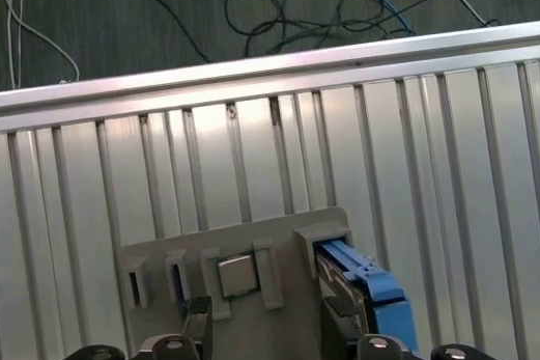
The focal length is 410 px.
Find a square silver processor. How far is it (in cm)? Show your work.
Location: (238, 279)
Endpoints: (234, 257), (241, 294)
Size in the image = √((241 − 234)² + (294 − 257)²) = 38 px
True size ≈ 3.3 cm
Depth = focal length × true size / size in the image = 410 × 3.3 / 38 = 35.6 cm
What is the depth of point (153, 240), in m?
0.367
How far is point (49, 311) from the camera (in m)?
0.368
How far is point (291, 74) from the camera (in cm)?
38.7
